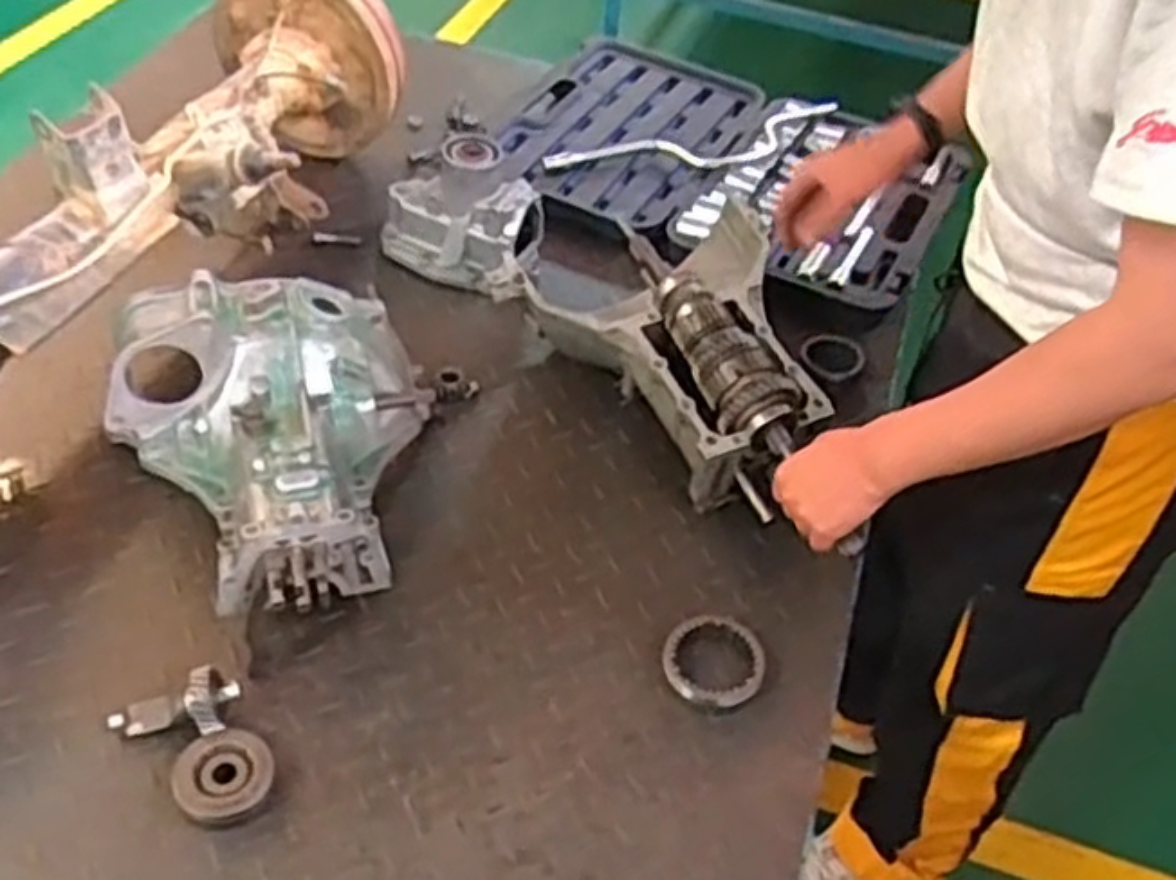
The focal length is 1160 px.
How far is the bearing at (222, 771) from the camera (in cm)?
86.8
